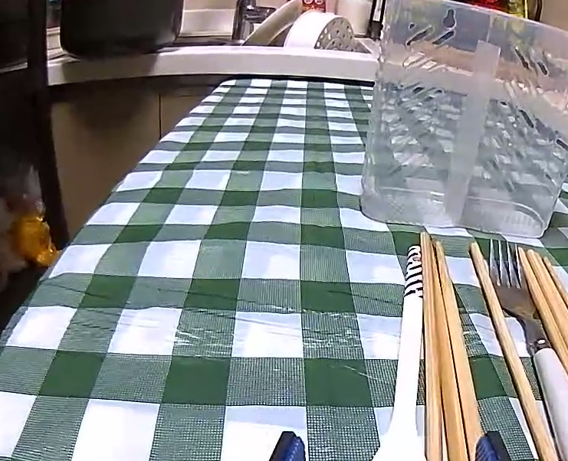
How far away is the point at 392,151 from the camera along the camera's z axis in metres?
0.297

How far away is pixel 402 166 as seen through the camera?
30.0cm

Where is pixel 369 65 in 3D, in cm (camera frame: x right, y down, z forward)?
(12.3, -26.9, 72.2)

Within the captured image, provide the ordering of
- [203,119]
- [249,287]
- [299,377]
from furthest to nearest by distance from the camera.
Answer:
[203,119]
[249,287]
[299,377]

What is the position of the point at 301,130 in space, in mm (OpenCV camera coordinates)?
(16, -107, 497)

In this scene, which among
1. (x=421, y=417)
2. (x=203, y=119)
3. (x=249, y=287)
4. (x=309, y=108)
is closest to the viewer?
(x=421, y=417)

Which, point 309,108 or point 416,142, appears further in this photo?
point 309,108

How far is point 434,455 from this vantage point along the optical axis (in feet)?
0.463

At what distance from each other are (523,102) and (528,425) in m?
0.208

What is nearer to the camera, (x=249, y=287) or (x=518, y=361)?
(x=518, y=361)

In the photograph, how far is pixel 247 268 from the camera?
0.255m

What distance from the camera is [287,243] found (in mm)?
278

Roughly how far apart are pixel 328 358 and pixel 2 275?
31.60 inches

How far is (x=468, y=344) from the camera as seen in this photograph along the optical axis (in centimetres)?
20.0

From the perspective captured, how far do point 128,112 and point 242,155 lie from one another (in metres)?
0.445

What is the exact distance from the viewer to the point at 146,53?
2.356ft

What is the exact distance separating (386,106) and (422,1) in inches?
2.79

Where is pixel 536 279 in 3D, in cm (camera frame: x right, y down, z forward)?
(14.8, 2.6, 24.9)

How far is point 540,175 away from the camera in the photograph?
292 millimetres

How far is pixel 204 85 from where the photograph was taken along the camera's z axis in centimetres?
75.0

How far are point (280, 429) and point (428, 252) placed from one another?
0.501ft

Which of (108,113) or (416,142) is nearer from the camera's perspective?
(416,142)

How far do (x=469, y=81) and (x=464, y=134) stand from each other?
0.118ft
